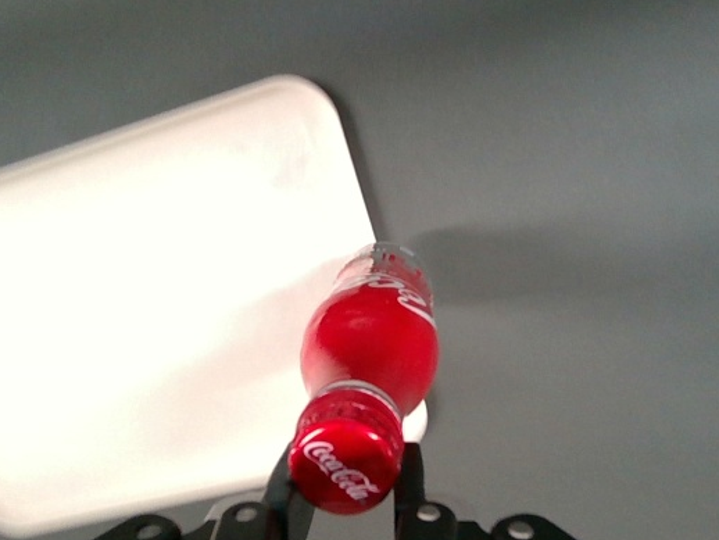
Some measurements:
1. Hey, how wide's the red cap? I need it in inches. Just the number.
1.0
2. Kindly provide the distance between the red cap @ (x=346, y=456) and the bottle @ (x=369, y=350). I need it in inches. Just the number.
1.9
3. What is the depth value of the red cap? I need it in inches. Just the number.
4.9
